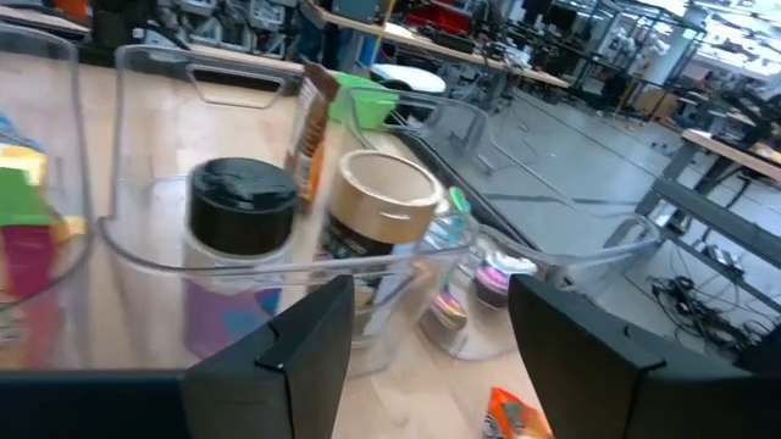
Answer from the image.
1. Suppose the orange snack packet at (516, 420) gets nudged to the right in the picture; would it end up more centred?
No.
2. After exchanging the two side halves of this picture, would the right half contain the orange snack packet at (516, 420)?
No.
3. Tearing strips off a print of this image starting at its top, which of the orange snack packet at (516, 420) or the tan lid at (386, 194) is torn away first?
The tan lid.
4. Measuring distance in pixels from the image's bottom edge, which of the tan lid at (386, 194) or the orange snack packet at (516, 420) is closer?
The orange snack packet.
